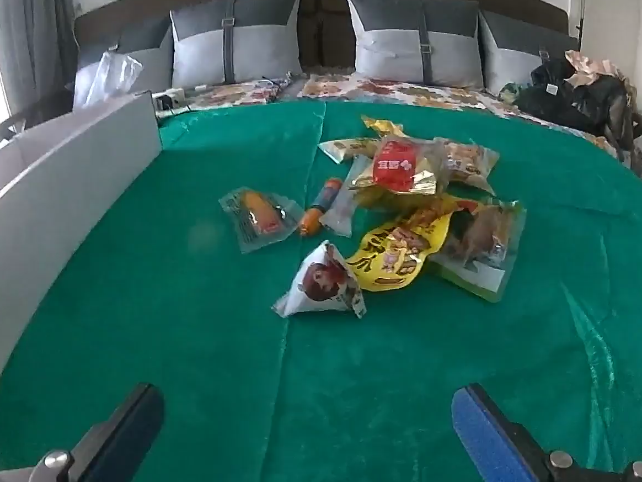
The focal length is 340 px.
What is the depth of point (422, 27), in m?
1.004
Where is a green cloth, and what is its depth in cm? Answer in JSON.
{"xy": [306, 457], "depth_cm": 14.9}
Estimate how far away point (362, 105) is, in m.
0.581
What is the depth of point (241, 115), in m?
0.558
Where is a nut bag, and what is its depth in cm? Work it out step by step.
Location: (324, 283)
Edges: (318, 246), (319, 311)
Apparent size = √((319 - 318)² + (311 - 246)²) = 65 px
Actual size ≈ 3.9 cm
Distance from the camera = focal length · actual size / apparent size = 340 · 3.9 / 65 = 20.4 cm
